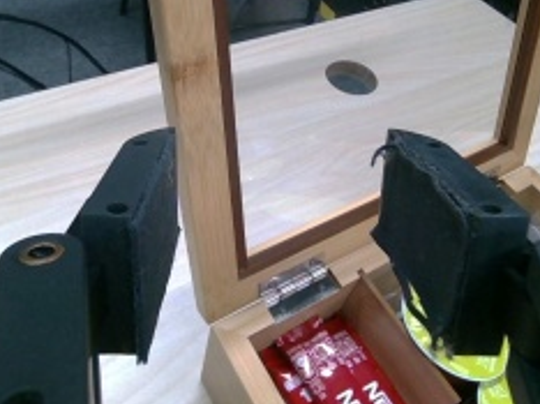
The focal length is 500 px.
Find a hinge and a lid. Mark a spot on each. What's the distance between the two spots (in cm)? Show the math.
Hinge: pixel (303, 285), depth ~ 24.1 cm
Lid: pixel (285, 100), depth ~ 20.9 cm
Difference in the image plane ~ 8.7 cm
Depth difference = 24.1 - 20.9 = 3.2 cm
Distance = sqrt(difference in the image plane**2 + depth difference**2) = sqrt(8.7**2 + 3.2**2) = 9.3 cm
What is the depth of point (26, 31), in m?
1.450
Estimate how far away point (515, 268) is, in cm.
7.5
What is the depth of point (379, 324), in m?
0.246
